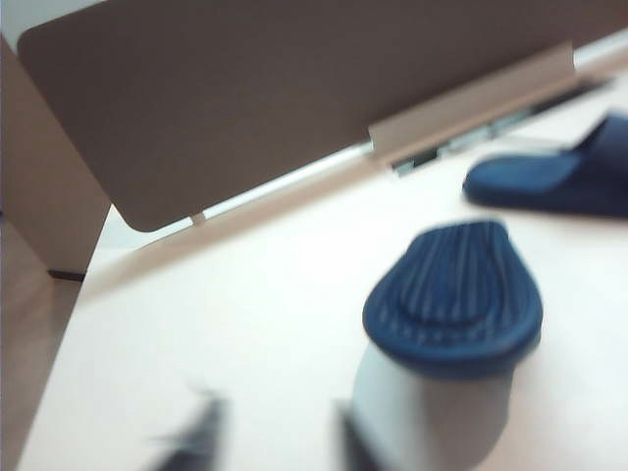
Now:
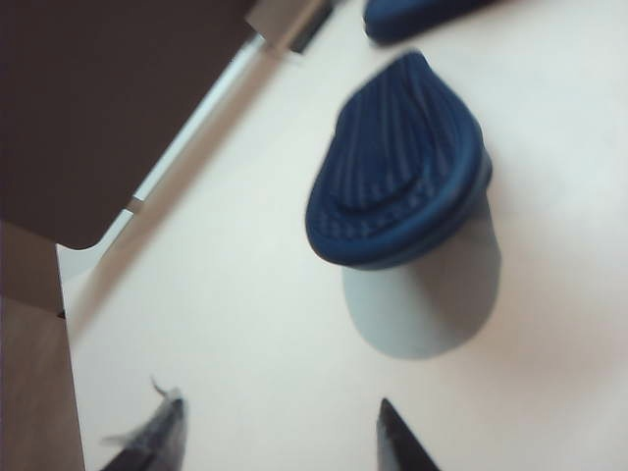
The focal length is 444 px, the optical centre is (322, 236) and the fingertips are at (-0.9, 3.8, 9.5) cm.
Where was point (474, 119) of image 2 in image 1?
[541, 298]
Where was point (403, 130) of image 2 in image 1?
[478, 277]
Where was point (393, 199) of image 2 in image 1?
[455, 325]
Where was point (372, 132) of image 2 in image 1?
[448, 266]
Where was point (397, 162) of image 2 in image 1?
[466, 298]
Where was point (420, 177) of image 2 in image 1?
[483, 320]
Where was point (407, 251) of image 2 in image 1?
[449, 371]
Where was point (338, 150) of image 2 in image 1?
[408, 265]
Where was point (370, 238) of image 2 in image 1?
[423, 345]
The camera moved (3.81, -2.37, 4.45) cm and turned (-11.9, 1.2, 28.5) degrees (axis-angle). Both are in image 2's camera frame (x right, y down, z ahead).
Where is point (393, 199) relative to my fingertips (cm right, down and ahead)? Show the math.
In image 1: (455, 325)
Lens distortion: small
Corrected for the turn = (455, 325) rotated by (11.9, -1.2, -28.5) degrees = (448, 164)
Disparity in x = 448 − 393 = 55 px
Pixels from centre = 448 − 322 = 126 px
Depth = (focal length × move right − pixels from centre × move ahead) / disparity = (444 × 3.81 − 126 × 4.45) / 55 = (1691.64 − 560.7) / 55 = 1130.94 / 55 = 20.6 cm
Right of the camera = (x − centre x) × depth / focal length = (393 − 322) × 20.6 / 444 = 3.3 cm
Down from the camera = (y − centre y) × depth / focal length = (199 − 236) × 20.6 / 444 = -1.7 cm
From the fingertips = (right, down, depth) − fingertips = (3.3, -1.7, 20.6) − (-0.9, 3.8, 9.5) = (4.2, -5.5, 11.1) cm
Between the fingers? no
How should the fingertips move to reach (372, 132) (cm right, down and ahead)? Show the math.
In image 1: (448, 266)
Lens distortion: small
Corrected for the turn = (448, 266) rotated by (11.9, -1.2, -28.5) degrees = (417, 114)
Disparity in x = 417 − 372 = 45 px
Pixels from centre = 417 − 322 = 95 px
Depth = (focal length × move right − pixels from centre × move ahead) / disparity = (444 × 3.81 − 95 × 4.45) / 45 = (1691.64 − 422.75) / 45 = 1268.89 / 45 = 28.2 cm
Right of the camera = (x − centre x) × depth / focal length = (372 − 322) × 28.2 / 444 = 3.2 cm
Down from the camera = (y − centre y) × depth / focal length = (132 − 236) × 28.2 / 444 = -6.6 cm
From the fingertips = (right, down, depth) − fingertips = (3.2, -6.6, 28.2) − (-0.9, 3.8, 9.5) = (4.1, -10.4, 18.7) cm
Between the fingers? no
